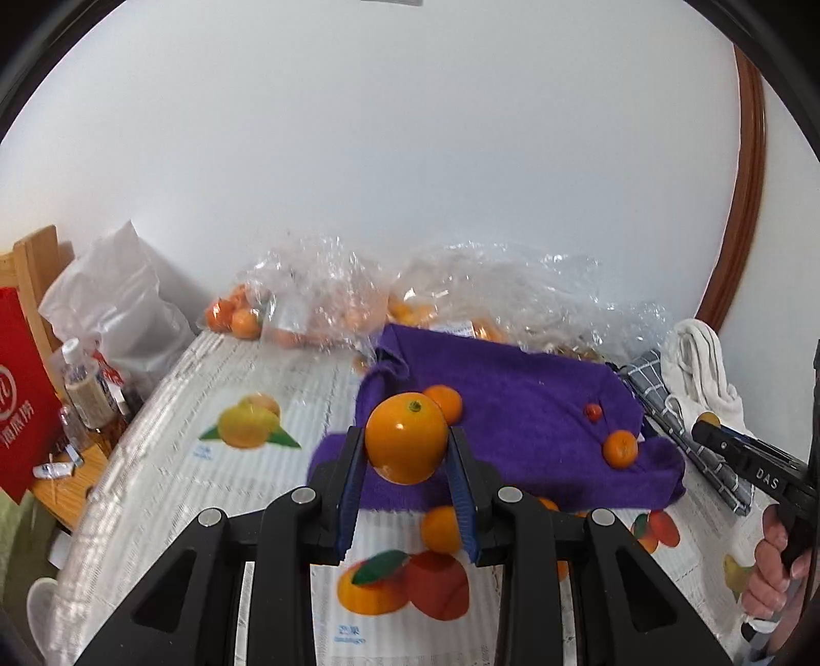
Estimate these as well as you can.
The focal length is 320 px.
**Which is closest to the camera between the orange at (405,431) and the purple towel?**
The orange.

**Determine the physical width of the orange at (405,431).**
0.029m.

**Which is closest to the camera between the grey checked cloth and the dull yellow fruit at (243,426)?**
The dull yellow fruit.

